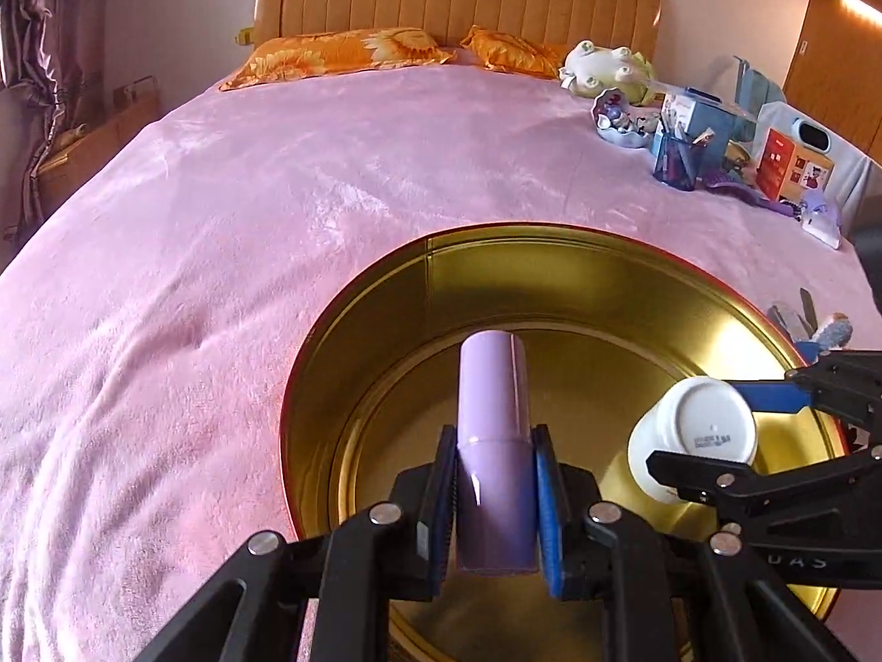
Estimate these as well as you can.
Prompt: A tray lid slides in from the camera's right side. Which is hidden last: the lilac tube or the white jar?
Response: the lilac tube

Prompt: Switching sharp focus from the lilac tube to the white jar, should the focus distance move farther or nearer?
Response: farther

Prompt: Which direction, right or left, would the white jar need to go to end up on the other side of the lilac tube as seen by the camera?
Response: left

